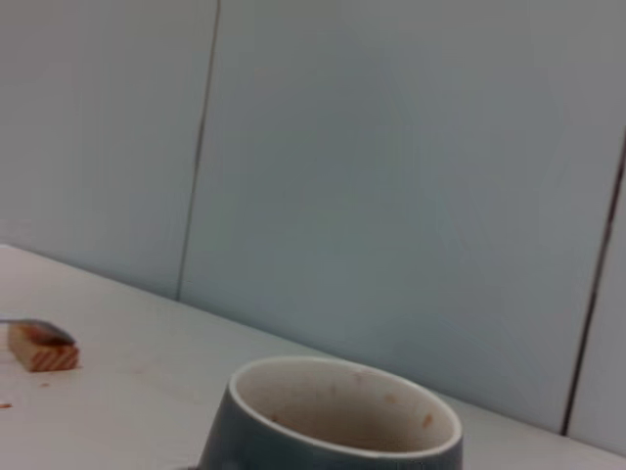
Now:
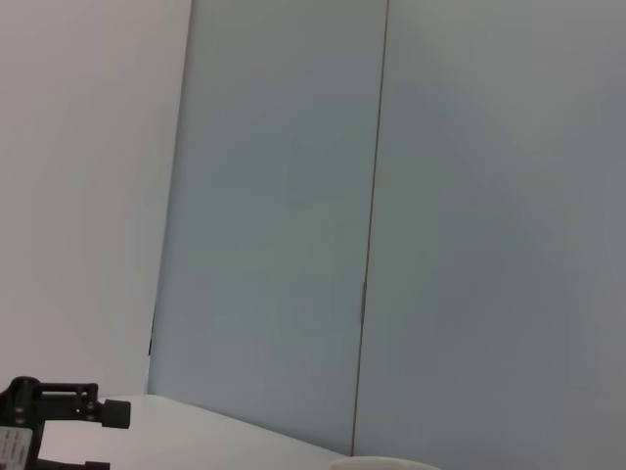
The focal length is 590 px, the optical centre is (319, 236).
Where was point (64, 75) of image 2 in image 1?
out of view
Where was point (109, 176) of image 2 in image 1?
out of view
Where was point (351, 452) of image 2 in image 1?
[177, 295]
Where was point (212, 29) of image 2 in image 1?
out of view
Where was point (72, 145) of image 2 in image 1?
out of view
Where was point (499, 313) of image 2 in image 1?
[342, 159]
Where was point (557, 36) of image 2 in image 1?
out of view
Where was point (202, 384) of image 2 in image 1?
[13, 219]
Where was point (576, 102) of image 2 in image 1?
out of view
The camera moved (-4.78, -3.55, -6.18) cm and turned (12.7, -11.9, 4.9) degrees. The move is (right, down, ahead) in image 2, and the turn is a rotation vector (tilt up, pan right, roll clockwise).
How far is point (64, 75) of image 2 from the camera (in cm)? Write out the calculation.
Match in image 1: out of view, so can't triangulate
Depth ~ 82.6 cm
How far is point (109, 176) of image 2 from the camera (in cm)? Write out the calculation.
Match in image 1: out of view, so can't triangulate
Depth ~ 88.4 cm
